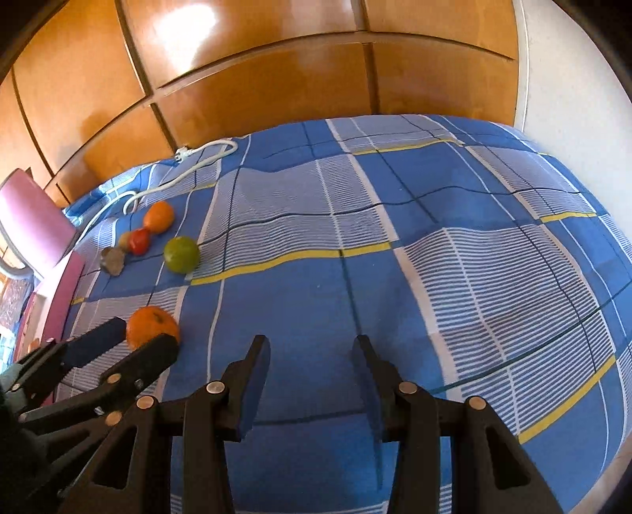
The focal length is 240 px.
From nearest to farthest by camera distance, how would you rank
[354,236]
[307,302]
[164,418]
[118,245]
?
[164,418] → [307,302] → [354,236] → [118,245]

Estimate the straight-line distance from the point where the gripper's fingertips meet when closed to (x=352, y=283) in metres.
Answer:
0.05

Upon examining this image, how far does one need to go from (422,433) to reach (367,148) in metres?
0.30

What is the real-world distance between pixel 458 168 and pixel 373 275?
0.17 m

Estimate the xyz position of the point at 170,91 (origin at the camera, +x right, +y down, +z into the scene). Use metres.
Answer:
(-0.252, -0.330, 0.287)

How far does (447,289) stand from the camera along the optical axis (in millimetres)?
132

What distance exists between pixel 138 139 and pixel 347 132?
1.320 feet

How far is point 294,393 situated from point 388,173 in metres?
0.22

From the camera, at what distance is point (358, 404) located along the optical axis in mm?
103

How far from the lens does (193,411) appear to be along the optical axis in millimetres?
61

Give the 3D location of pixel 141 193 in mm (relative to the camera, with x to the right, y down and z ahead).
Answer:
(-228, -111, 256)

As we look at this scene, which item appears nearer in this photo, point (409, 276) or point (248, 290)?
point (409, 276)

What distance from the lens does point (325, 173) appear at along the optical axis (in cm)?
24.4

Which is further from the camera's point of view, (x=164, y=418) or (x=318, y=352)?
(x=318, y=352)

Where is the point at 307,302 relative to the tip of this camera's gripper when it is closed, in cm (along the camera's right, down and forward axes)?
(-0.3, -2.0, 2.4)

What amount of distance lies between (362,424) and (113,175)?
0.61m

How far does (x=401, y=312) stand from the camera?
0.13 m

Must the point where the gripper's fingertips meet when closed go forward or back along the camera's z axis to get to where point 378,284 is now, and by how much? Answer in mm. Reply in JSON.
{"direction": "forward", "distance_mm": 20}

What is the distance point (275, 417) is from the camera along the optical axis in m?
0.11

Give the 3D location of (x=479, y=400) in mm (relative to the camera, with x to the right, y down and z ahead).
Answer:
(58, 43, 61)

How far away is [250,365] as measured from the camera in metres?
0.09

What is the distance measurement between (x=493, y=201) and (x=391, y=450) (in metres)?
0.23

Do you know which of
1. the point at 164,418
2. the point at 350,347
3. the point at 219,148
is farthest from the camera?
the point at 219,148

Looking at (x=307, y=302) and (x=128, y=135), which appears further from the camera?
(x=128, y=135)

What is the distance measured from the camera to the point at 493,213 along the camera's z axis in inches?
6.67

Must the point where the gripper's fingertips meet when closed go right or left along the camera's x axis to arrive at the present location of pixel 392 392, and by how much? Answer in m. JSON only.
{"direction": "right", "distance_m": 0.027}

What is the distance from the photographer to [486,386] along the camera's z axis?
0.09 meters
